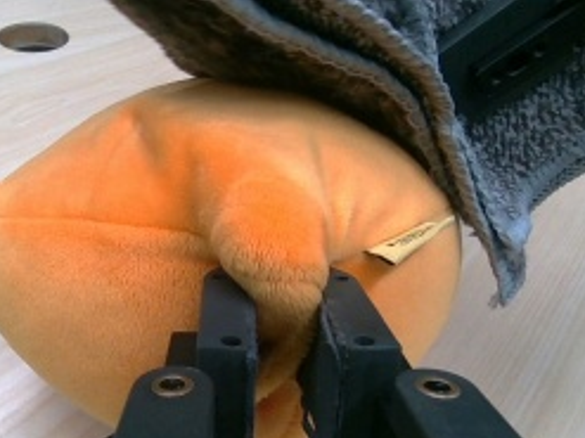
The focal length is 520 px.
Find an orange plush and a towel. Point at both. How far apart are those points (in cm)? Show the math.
Orange plush: pixel (216, 174), depth ≈ 11.3 cm
Towel: pixel (342, 50), depth ≈ 11.5 cm
Gap across the image ≈ 4.0 cm
Depth gap = 11.5 - 11.3 = 0.2 cm
Straight-line distance = sqrt(gap across the image^2 + depth gap^2) = sqrt(4.0^2 + 0.2^2) = 4.0 cm
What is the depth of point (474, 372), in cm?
21.8
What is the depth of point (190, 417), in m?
0.063
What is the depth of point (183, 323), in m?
0.100
